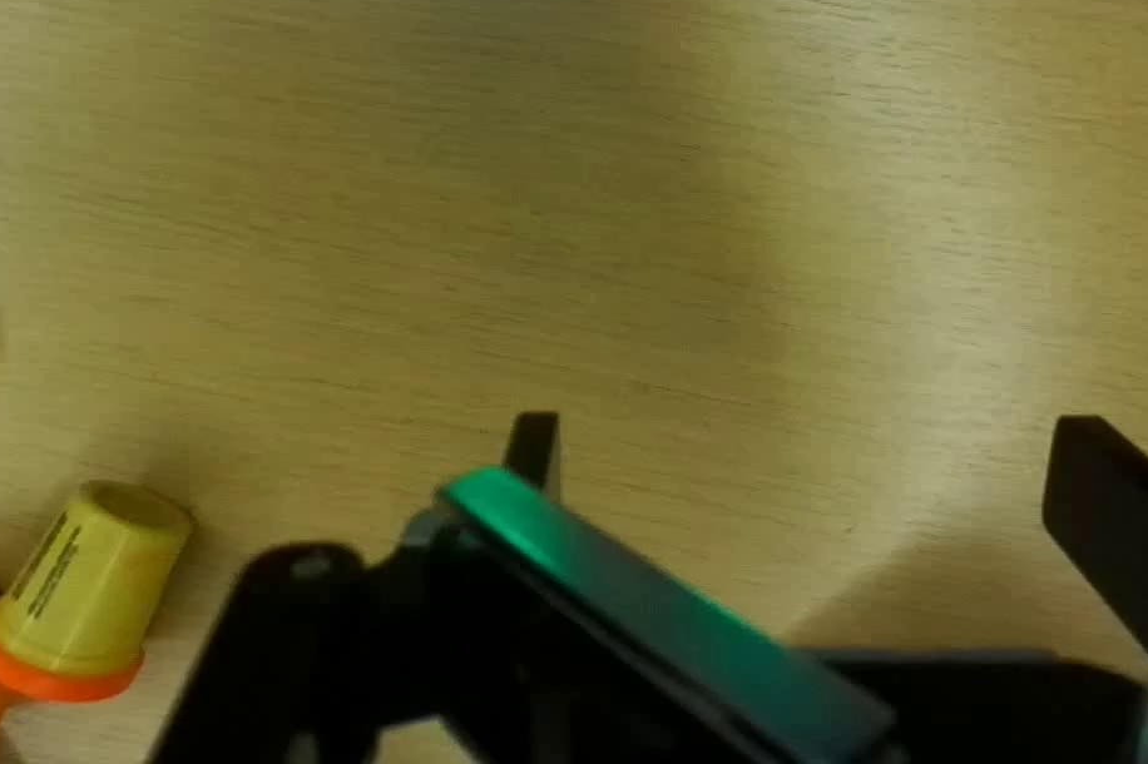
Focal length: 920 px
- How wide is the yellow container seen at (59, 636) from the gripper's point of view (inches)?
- around 1.6 in
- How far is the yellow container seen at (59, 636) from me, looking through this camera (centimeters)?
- around 27.8 cm
